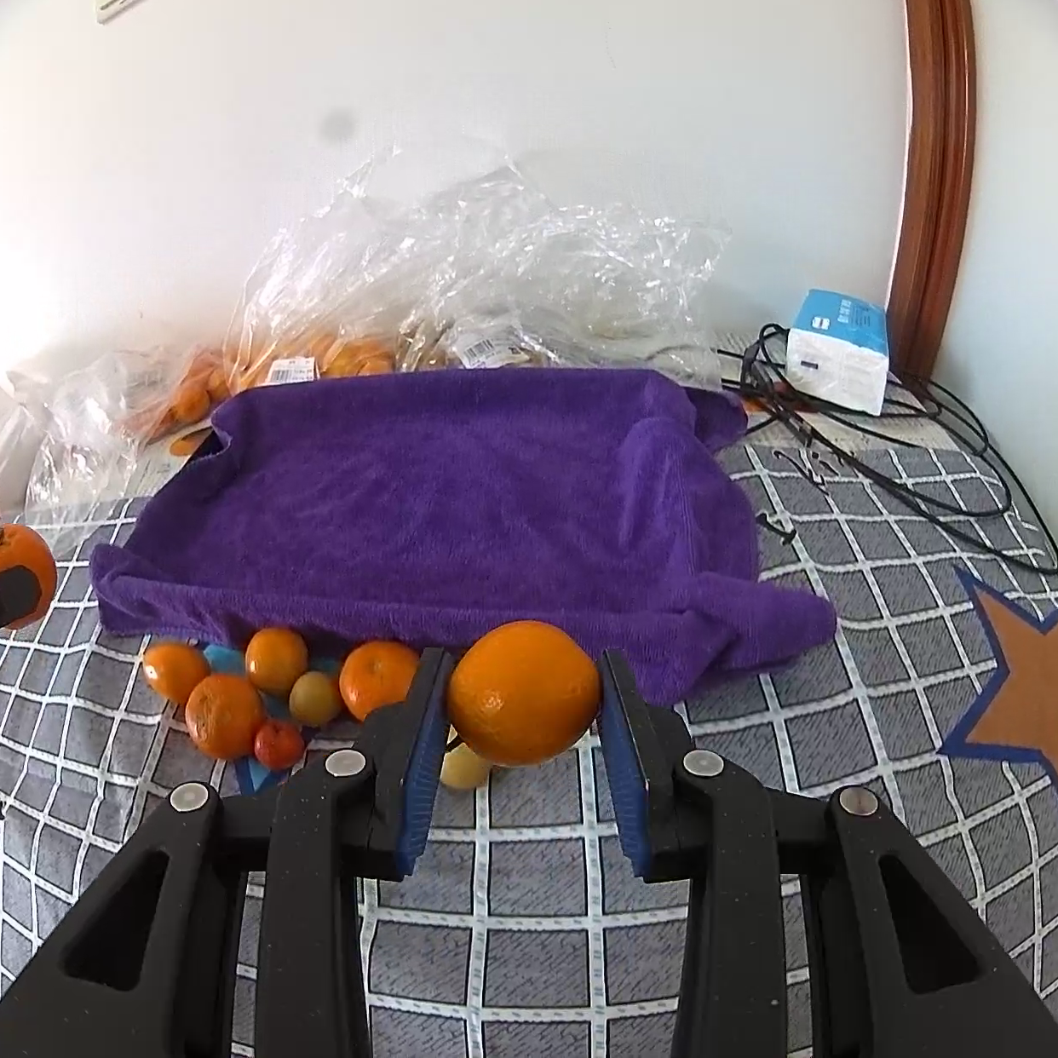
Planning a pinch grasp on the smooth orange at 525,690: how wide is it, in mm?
31 mm
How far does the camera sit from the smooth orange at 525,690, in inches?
3.9 in
